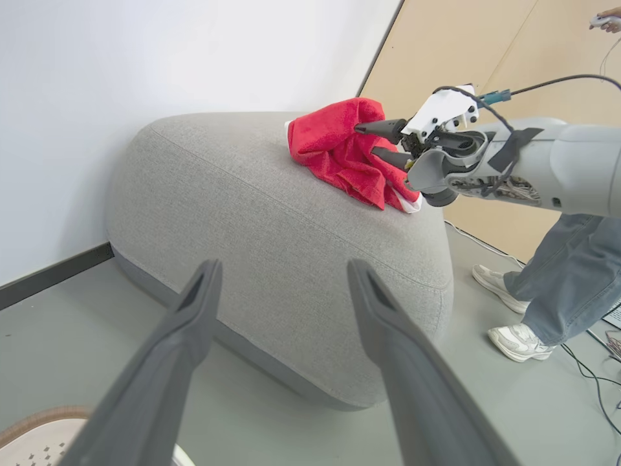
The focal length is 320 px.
Q1. Can you tell how far pixel (x=138, y=89) is from the camera (cm)? Round it. Tell me briefly.
A1. 47 cm or so.

Q2. How far off is pixel (x=250, y=289) from whoever took this picture (cm)? Round it. Tell me briefly.
A2. It's roughly 44 cm from the lens.

Q3. Please give distance of pixel (x=417, y=81) from pixel (x=138, y=89). (in cm) Round it. Tell me briefly.
A3. About 144 cm.

Q4. From the camera, how far is pixel (x=185, y=61) (cm)? Round it. Tell me briefly.
A4. Estimated at 52 cm.

